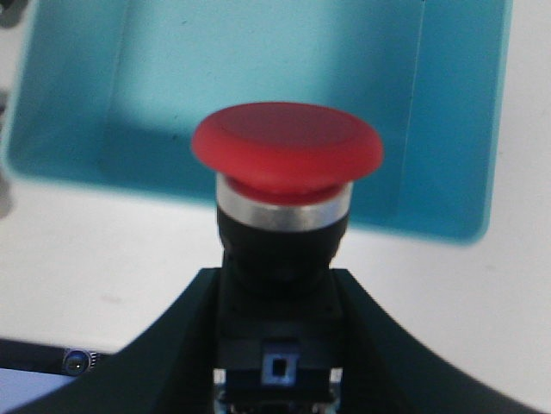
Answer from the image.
pixel <68, 344> camera depth	30.0 centimeters.
pixel <481, 55> or pixel <268, 87> farther away	Pixel <268, 87>.
viewer distance to pixel <521, 195>	32.5 centimeters.
pixel <497, 301>-pixel <201, 273> closer to camera	Pixel <201, 273>.
3D dist pixel <497, 301> to pixel <481, 55>	18.6 centimeters.
depth reading for pixel <47, 75>	22.4 centimeters.
dist pixel <68, 344> to pixel <268, 87>	23.1 centimeters.
